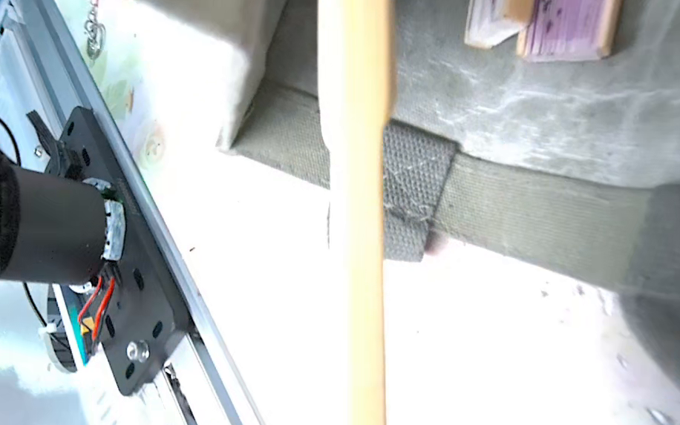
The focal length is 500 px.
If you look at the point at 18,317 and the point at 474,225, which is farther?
the point at 18,317

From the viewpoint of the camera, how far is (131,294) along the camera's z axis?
0.30 m

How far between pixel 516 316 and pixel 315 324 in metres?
0.09

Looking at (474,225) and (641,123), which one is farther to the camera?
(474,225)

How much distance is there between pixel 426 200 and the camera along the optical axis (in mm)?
189

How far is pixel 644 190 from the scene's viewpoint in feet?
0.50

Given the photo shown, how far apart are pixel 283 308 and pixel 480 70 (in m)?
0.13

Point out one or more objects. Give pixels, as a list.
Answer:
- folding fan (352, 204)

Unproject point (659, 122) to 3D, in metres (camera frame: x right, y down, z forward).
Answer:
(0.096, -0.024, 0.153)

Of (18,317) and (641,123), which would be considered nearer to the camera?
(641,123)

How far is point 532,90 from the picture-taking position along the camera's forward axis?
0.597 ft

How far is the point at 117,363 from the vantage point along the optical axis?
30.1 centimetres

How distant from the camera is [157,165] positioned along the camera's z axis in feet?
1.06

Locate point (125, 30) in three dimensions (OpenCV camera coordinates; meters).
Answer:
(-0.148, -0.115, 0.366)

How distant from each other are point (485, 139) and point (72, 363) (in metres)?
0.32

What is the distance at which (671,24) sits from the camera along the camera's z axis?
0.15 meters

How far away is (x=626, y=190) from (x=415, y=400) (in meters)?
0.10

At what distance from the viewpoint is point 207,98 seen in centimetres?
30.0
